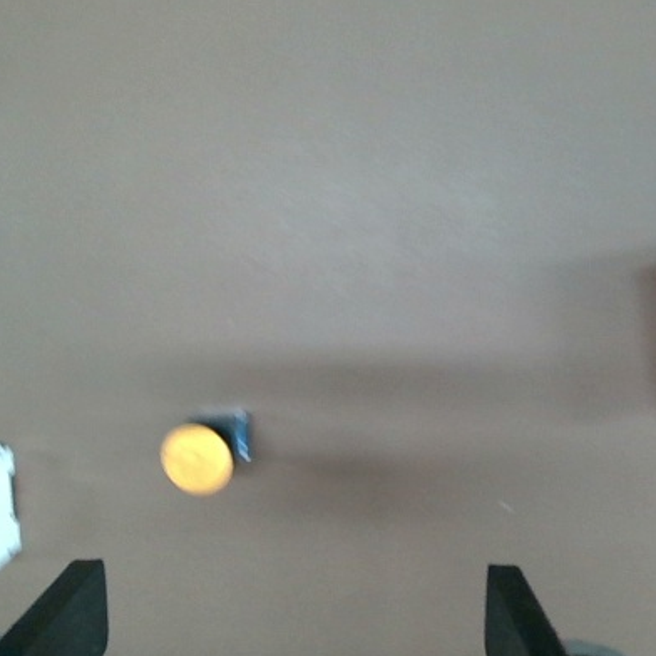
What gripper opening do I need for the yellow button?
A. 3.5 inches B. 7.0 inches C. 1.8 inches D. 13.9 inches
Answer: C
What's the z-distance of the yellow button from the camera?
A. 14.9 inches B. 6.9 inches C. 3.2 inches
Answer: A
